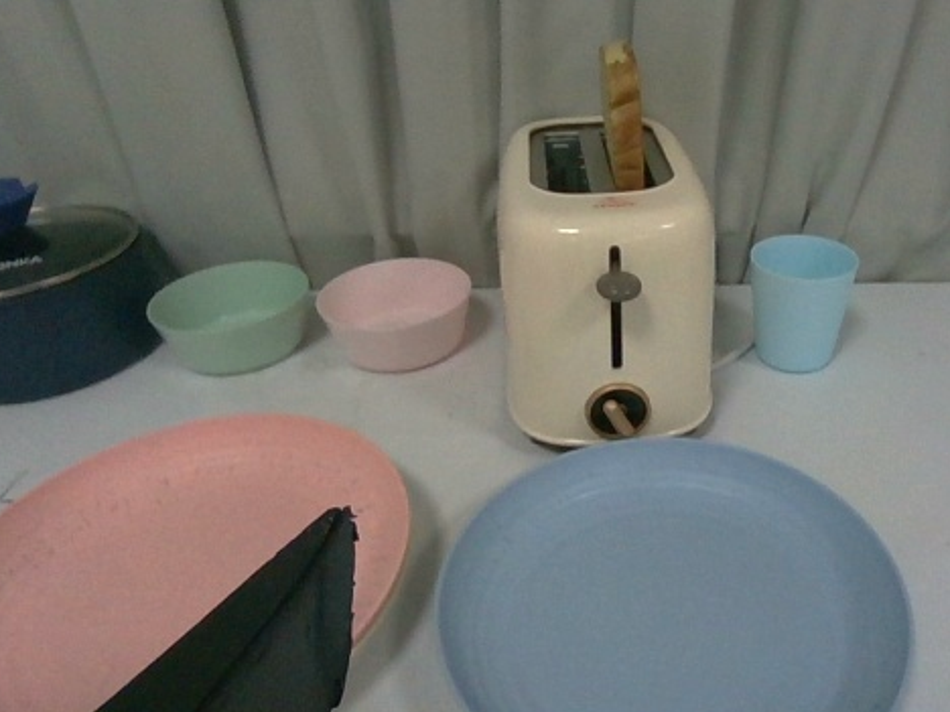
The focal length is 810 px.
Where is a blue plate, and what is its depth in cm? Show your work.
Location: (676, 621)
Opposite edges: (439, 623), (910, 623)
Span in the image = 910 - 439 = 471 px
Real span ≈ 22.2 cm
Depth = focal length · real span / span in the image = 810 · 22.2 / 471 = 38.2 cm
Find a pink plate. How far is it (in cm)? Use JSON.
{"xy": [72, 591], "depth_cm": 42.6}
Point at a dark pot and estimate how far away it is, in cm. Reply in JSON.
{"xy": [41, 303], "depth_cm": 56.6}
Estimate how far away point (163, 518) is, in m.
0.47
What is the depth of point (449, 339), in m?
0.63
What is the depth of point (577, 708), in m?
0.36
